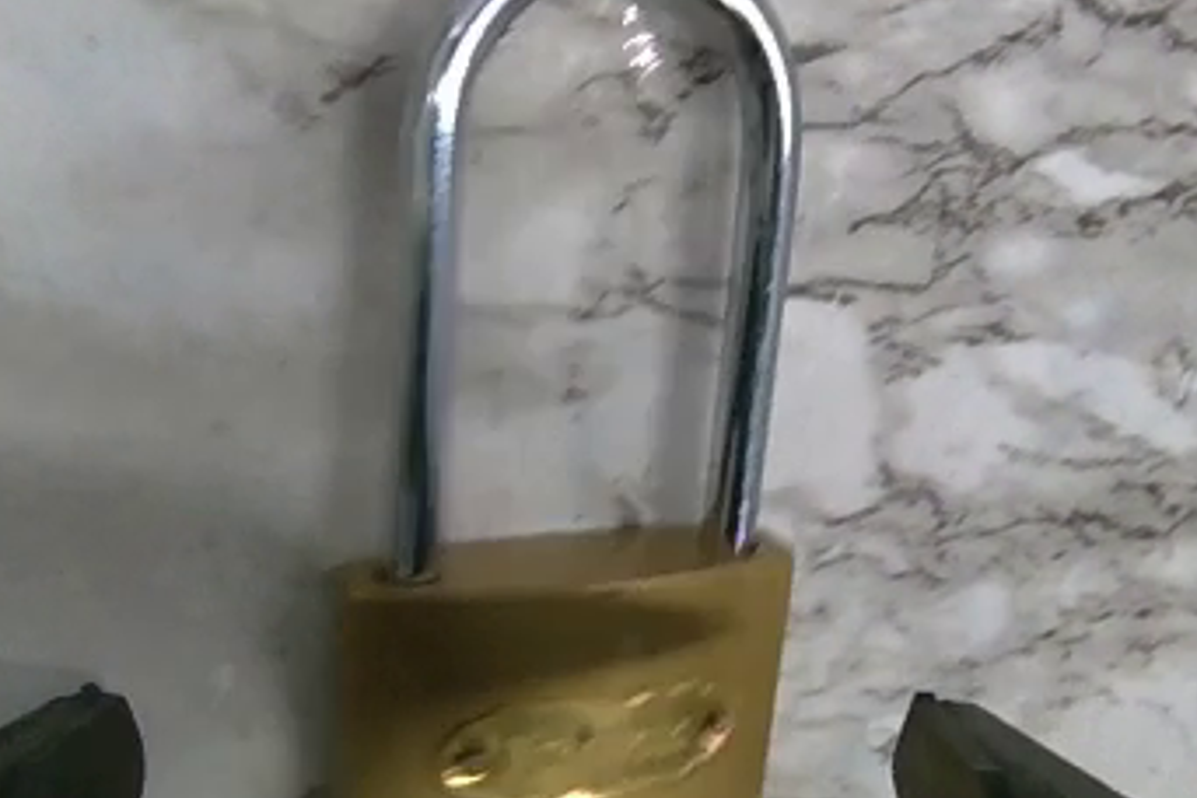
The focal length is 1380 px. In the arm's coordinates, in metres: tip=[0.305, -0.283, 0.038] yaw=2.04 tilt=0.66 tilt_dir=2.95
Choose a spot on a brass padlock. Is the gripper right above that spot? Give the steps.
Brass padlock: at (561, 771)
Where the gripper would land: (490, 704)
Error right in the image ~ 0.008 m
Error up in the image ~ -0.010 m
Image right, in the arm's axes = (cos(yaw), sin(yaw)) = (cos(2.04), sin(2.04)) = (-0.452, 0.892)
Image up, in the arm's axes = (-sin(yaw), cos(yaw)) = (-0.892, -0.452)
Move = error right * image right + error up * image up = 0.008 * (-0.452, 0.892) + (-0.010) * (-0.892, -0.452) = (0.005, 0.012) m
New position = tip + move = (0.305, -0.283) + (0.005, 0.012) = (0.310, -0.271) m
Distance to move = sqrt(0.005**2 + 0.012**2) = 0.013 m
Lined up (within 0.02 m)? 0.013 < 0.02, so yes
